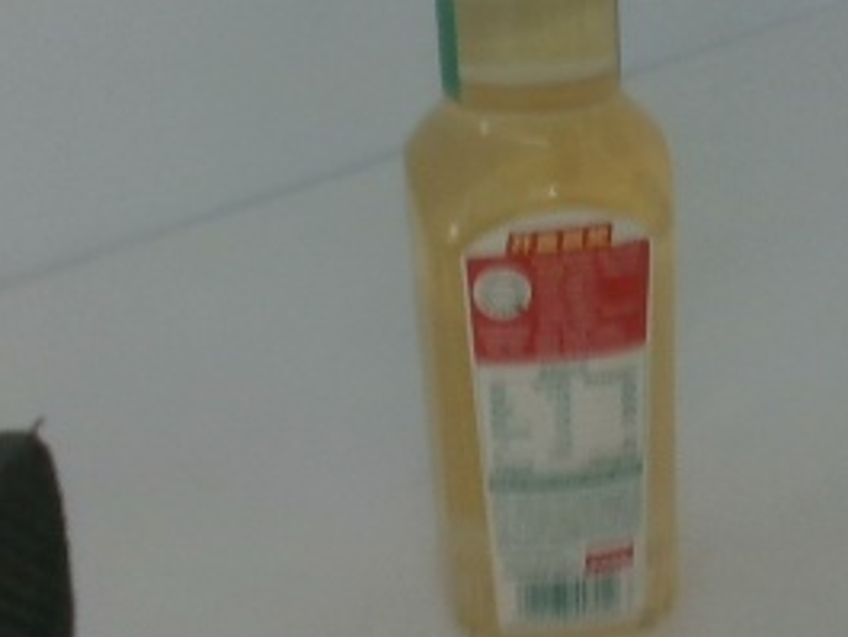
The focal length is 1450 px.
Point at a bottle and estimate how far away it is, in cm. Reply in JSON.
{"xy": [539, 158], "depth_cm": 31.0}
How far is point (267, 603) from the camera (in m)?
0.41
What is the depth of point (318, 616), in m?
0.40
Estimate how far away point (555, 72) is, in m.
0.31
